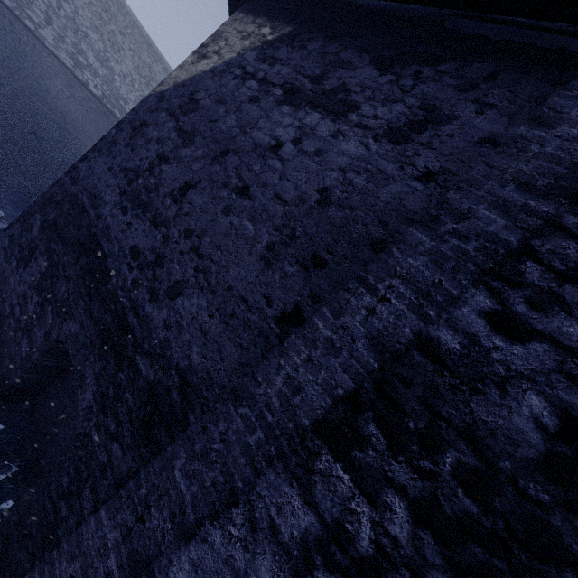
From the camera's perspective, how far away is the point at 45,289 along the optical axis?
419cm

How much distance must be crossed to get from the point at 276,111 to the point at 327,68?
2.70 ft

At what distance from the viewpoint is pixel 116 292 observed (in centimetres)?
356

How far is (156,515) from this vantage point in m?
1.56

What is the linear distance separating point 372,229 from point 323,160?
3.41 ft

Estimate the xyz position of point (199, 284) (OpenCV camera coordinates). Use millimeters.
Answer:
(-961, -53, 3092)

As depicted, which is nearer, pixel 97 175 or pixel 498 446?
pixel 498 446

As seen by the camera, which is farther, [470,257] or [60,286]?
[60,286]

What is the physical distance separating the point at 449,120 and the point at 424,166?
0.52 metres

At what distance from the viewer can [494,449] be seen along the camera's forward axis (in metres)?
1.14

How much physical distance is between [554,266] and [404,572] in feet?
4.66

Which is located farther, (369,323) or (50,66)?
(50,66)

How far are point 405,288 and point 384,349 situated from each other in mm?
344

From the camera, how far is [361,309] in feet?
5.17

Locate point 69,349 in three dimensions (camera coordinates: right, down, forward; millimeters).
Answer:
(-2664, 742, 3516)

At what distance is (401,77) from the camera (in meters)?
3.08

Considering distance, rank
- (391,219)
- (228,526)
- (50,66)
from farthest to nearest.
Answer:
(50,66)
(391,219)
(228,526)

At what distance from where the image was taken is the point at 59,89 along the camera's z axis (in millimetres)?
18219

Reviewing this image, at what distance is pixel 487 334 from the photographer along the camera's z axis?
131cm

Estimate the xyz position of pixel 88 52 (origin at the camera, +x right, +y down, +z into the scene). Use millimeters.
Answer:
(-13108, -15475, 18938)

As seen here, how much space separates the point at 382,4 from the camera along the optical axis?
3.73 m

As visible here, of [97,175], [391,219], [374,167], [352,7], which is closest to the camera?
[391,219]

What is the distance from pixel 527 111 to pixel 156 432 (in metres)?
4.23
